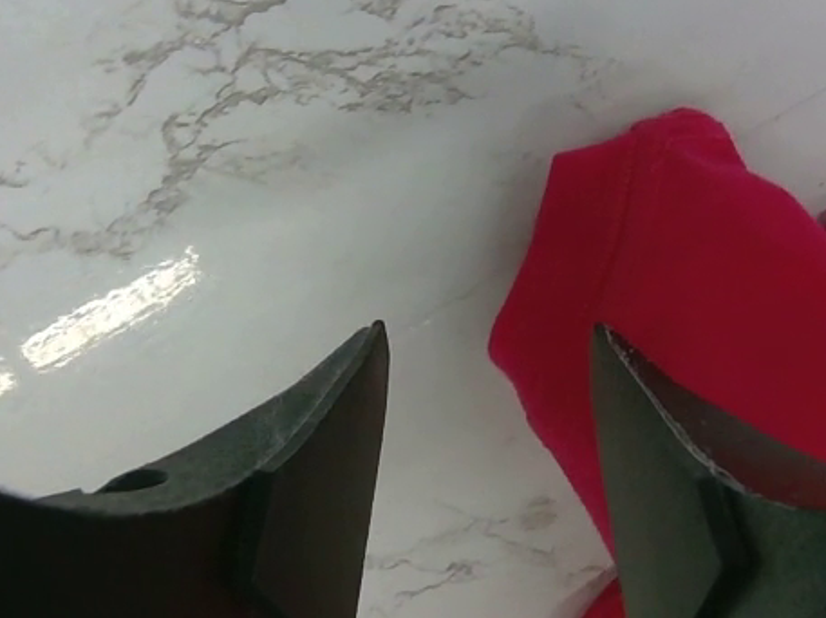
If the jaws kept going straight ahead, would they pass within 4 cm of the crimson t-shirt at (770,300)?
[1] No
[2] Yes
[1]
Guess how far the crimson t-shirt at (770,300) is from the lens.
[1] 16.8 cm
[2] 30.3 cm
[1]
